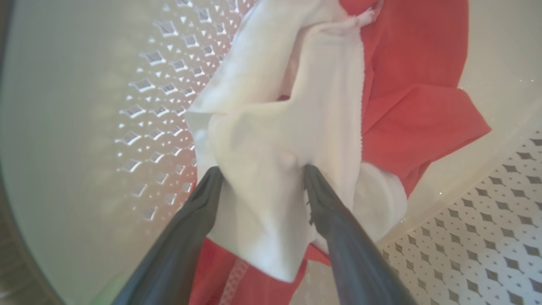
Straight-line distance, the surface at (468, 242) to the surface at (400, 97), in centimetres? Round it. 12 cm
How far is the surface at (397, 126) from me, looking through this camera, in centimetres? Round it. 14 cm
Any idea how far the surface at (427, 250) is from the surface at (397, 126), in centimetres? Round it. 10 cm
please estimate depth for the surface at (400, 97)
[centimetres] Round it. 13 cm
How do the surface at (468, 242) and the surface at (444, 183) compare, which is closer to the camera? the surface at (468, 242)
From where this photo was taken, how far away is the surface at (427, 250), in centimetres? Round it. 16 cm
